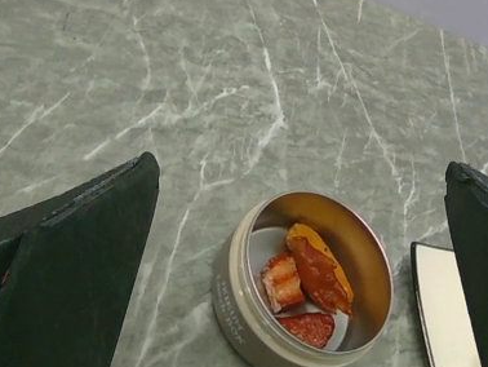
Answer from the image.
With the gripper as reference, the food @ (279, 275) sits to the left.
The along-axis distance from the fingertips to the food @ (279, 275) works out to 4.7 cm.
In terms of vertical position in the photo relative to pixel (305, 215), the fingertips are further up.
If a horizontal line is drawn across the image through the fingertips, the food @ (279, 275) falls below it.
